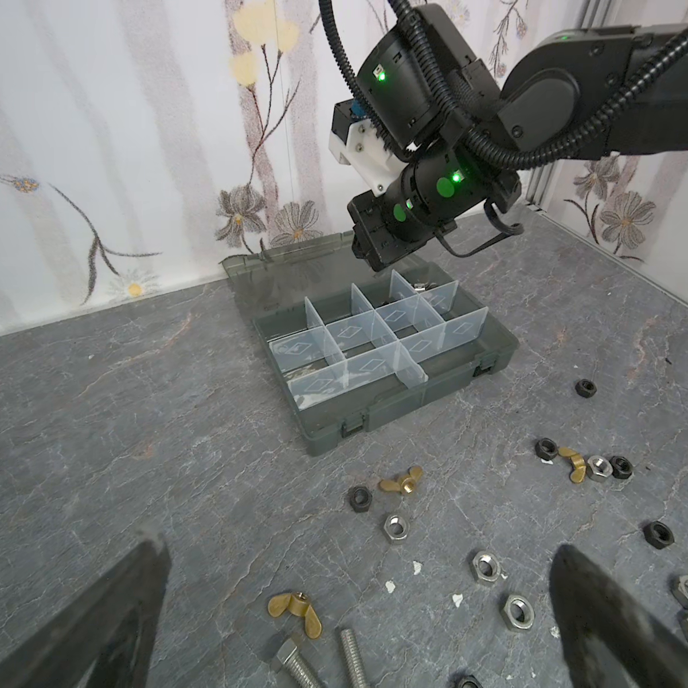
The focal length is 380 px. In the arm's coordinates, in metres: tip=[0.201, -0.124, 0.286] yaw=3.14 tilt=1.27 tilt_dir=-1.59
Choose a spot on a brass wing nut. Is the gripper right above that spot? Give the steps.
Brass wing nut: at (293, 603)
Spot straight below the gripper: below the picture
Gap right in the picture ≈ -0.038 m
Gap up in the picture ≈ 0.057 m
Picture right, in the arm's axes = (cos(yaw), sin(yaw)) = (cos(3.14), sin(3.14)) = (-1.000, 0.002)
Picture up, in the arm's axes = (-sin(yaw), cos(yaw)) = (-0.002, -1.000)
Move = gap right · picture right + gap up · picture up = -0.038 · (-1.000, 0.002) + 0.057 · (-0.002, -1.000) = (0.038, -0.057) m
Target = tip + move = (0.201, -0.124) + (0.038, -0.057) = (0.239, -0.181) m
Distance to move = √(0.038² + (-0.057)²) = 0.069 m
Lined up (within 0.02 m)? 0.069 ≥ 0.02, so no
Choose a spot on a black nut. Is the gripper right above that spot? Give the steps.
Black nut: at (656, 531)
Spot straight below the gripper: below the picture
Gap right in the picture ≈ 0.319 m
Gap up in the picture ≈ 0.117 m
Picture right, in the arm's axes = (cos(yaw), sin(yaw)) = (cos(3.14), sin(3.14)) = (-1.000, 0.002)
Picture up, in the arm's axes = (-sin(yaw), cos(yaw)) = (-0.002, -1.000)
Move = gap right · picture right + gap up · picture up = 0.319 · (-1.000, 0.002) + 0.117 · (-0.002, -1.000) = (-0.319, -0.116) m
Target = tip + move = (0.201, -0.124) + (-0.319, -0.116) = (-0.118, -0.240) m
Distance to move = √((-0.319)² + (-0.116)²) = 0.339 m
Lined up (within 0.02 m)? 0.339 ≥ 0.02, so no
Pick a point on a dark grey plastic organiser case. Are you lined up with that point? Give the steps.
Dark grey plastic organiser case: at (380, 364)
Spot straight below the gripper: below the picture
Gap right in the picture ≈ 0.050 m
Gap up in the picture ≈ 0.301 m
Picture right, in the arm's axes = (cos(yaw), sin(yaw)) = (cos(3.14), sin(3.14)) = (-1.000, 0.002)
Picture up, in the arm's axes = (-sin(yaw), cos(yaw)) = (-0.002, -1.000)
Move = gap right · picture right + gap up · picture up = 0.050 · (-1.000, 0.002) + 0.301 · (-0.002, -1.000) = (-0.051, -0.301) m
Target = tip + move = (0.201, -0.124) + (-0.051, -0.301) = (0.150, -0.425) m
Distance to move = √((-0.051)² + (-0.301)²) = 0.305 m
Lined up (within 0.02 m)? 0.305 ≥ 0.02, so no
